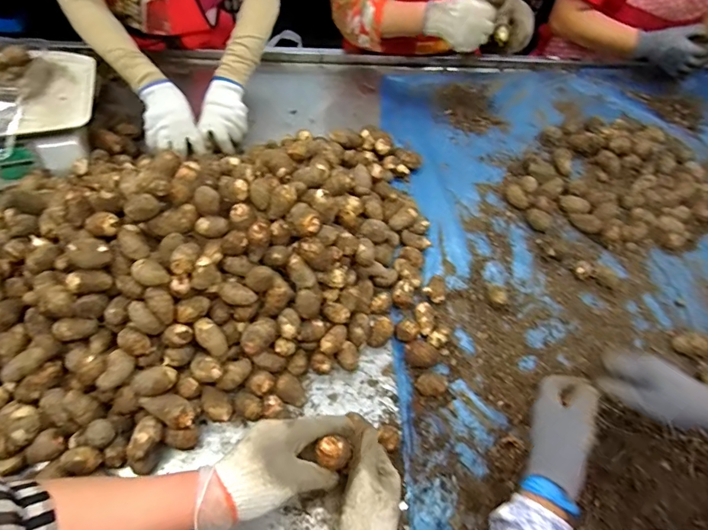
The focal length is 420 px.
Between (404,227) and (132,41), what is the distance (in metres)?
0.72

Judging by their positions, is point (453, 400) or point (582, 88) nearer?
point (453, 400)

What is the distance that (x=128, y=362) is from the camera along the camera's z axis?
57.1 centimetres

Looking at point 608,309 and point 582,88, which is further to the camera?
point 582,88

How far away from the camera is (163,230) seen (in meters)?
0.59

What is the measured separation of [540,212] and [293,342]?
52.0 cm

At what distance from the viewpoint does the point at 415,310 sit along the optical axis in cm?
68.3

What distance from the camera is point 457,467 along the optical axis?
594mm

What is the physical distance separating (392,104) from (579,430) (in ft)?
2.51

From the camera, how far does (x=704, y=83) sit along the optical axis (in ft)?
3.36

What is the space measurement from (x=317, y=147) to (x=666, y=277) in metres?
0.67

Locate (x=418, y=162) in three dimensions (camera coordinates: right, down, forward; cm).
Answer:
(13.0, -20.9, 85.6)

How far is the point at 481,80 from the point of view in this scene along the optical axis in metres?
1.01

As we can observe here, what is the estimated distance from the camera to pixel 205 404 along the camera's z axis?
1.947ft

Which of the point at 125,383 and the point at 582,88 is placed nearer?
the point at 125,383

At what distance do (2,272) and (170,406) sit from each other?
307 mm

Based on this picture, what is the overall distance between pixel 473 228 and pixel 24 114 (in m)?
0.82

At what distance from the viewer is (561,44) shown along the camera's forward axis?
1.10 meters

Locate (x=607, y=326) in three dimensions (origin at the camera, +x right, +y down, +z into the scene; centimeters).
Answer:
(42.6, 10.4, 70.8)

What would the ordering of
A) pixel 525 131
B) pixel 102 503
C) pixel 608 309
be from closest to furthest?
pixel 102 503 < pixel 608 309 < pixel 525 131

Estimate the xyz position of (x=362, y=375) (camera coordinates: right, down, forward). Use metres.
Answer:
(0.013, 0.172, 0.654)

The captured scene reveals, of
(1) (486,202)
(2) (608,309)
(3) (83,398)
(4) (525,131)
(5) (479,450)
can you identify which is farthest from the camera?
(4) (525,131)

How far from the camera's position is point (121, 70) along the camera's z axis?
2.498 ft
